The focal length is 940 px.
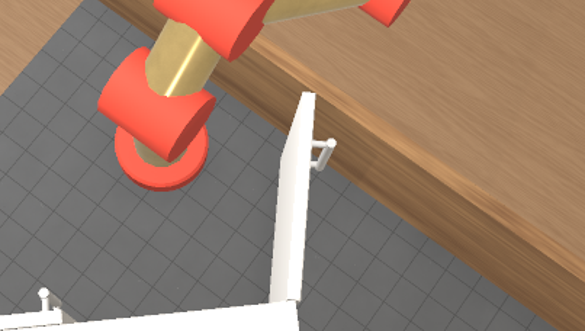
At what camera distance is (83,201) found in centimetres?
123.2

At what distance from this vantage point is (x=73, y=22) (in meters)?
1.295

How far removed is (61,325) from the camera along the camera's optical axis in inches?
36.34

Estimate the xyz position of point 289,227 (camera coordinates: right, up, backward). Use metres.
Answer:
(-0.003, -0.066, -1.010)

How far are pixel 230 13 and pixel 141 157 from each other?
30.8cm

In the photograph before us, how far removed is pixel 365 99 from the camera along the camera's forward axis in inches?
90.64

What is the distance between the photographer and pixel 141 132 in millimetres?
1053

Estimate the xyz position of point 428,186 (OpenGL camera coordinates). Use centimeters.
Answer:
(15.7, -2.4, -111.0)

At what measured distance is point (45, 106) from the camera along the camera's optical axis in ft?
4.134

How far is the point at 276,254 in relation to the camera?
1.167 m

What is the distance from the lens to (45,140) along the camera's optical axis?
1248 mm

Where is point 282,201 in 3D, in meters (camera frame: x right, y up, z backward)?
(-0.013, -0.044, -1.159)

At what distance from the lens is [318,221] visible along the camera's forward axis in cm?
125.7
